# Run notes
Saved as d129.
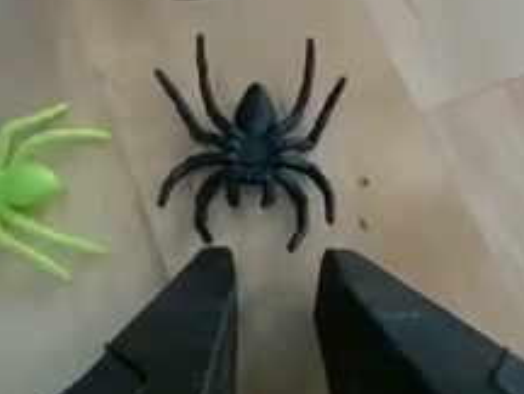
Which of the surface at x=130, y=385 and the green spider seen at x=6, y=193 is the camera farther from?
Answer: The green spider seen at x=6, y=193
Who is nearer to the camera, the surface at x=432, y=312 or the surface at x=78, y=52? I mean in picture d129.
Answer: The surface at x=432, y=312
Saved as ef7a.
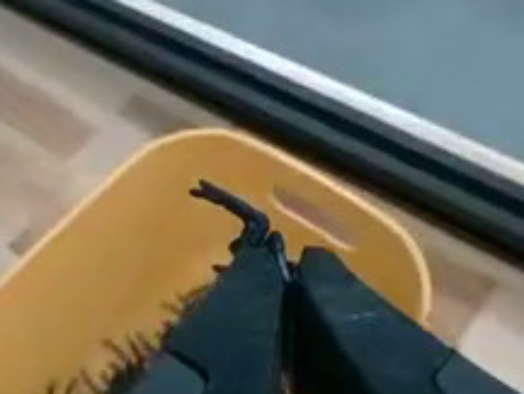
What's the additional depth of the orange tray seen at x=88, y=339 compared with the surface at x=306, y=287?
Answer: 17.4 cm
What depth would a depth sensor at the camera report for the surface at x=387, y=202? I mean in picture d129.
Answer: 11.5 cm
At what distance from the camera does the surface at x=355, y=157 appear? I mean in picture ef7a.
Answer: 29.5 cm
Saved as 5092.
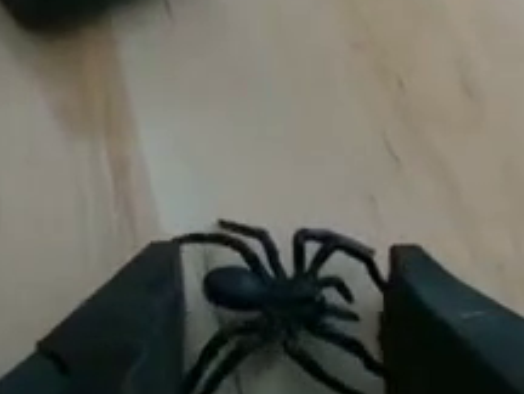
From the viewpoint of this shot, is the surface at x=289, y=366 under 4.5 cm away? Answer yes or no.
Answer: No
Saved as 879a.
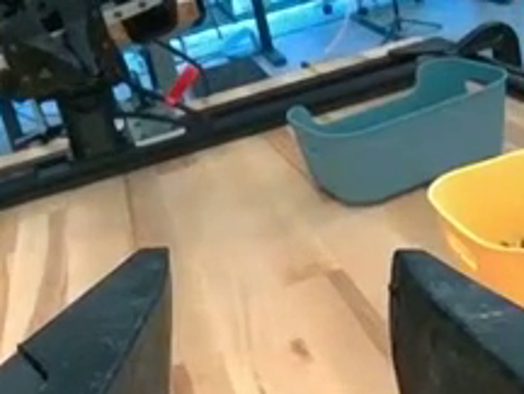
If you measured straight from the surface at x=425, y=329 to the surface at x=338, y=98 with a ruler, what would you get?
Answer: 72.6 cm
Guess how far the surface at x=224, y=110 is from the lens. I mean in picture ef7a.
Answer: 33.3 cm
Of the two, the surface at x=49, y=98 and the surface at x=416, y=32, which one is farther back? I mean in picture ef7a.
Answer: The surface at x=416, y=32
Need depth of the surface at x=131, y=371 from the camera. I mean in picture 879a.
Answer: 7.6 cm
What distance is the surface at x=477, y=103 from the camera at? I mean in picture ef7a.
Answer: 138.4 cm
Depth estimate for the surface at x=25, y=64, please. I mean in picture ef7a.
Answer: 37.3 cm
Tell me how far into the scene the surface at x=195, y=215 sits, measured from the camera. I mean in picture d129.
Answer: 11.4 cm
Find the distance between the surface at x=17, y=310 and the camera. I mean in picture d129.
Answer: 11.0 cm
